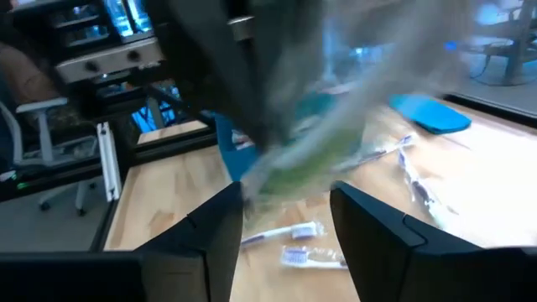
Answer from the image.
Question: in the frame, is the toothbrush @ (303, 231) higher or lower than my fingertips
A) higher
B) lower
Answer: B

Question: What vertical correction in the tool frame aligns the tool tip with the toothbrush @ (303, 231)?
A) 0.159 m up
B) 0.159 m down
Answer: B

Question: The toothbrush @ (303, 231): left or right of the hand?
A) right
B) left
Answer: A

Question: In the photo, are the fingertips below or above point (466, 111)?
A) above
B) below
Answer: B

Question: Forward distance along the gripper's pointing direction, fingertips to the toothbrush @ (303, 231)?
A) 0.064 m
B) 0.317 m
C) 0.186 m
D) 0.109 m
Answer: C

